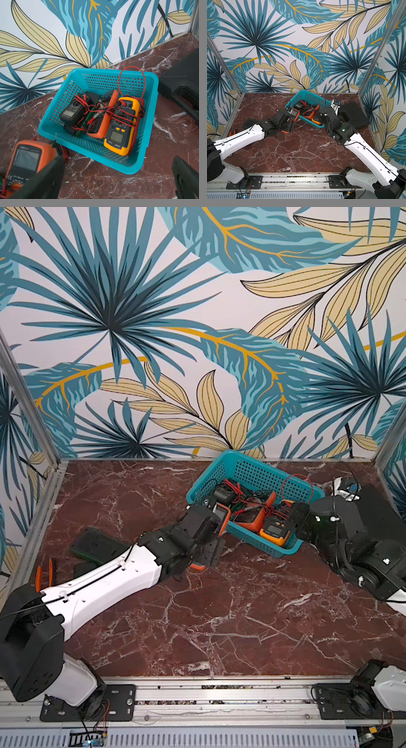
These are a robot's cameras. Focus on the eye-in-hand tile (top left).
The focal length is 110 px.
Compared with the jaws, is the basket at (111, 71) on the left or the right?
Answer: left
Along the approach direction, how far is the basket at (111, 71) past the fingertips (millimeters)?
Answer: 333
